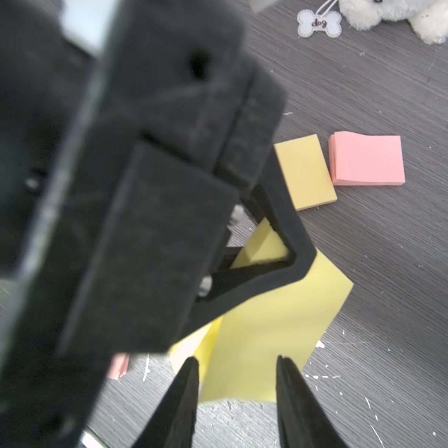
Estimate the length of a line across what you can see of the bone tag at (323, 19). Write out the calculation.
Actual span ≈ 5.6 cm
Edge pixels: (296, 19), (342, 19)
Span in pixels = 342 - 296 = 46 px
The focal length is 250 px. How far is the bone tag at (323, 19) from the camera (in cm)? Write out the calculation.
Distance = focal length × actual span / span in pixels = 250 × 5.6 / 46 = 30.4 cm
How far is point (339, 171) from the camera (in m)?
0.263
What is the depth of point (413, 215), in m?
0.267
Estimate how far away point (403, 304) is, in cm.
25.1
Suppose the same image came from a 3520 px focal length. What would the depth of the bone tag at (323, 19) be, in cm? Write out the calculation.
Distance = focal length × actual span / span in pixels = 3520 × 5.6 / 46 = 428.5 cm
